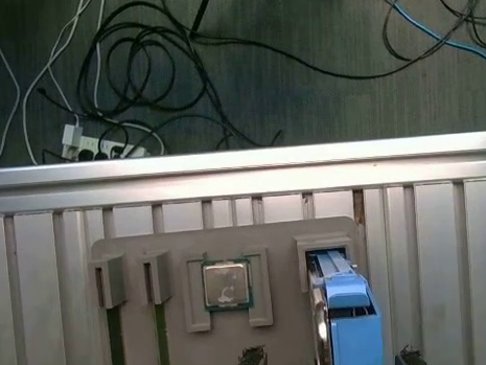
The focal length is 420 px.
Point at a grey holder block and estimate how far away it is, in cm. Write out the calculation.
Location: (107, 272)
Edge pixels: (105, 257), (113, 307)
Span in the image = √((113 − 105)² + (307 − 257)²) = 51 px
Real span ≈ 3.7 cm
Depth = focal length × real span / span in the image = 420 × 3.7 / 51 = 30.5 cm
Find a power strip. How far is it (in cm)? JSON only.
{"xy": [74, 142], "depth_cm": 112.7}
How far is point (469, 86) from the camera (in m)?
1.16
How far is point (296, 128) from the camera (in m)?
1.16
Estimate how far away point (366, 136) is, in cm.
116.1
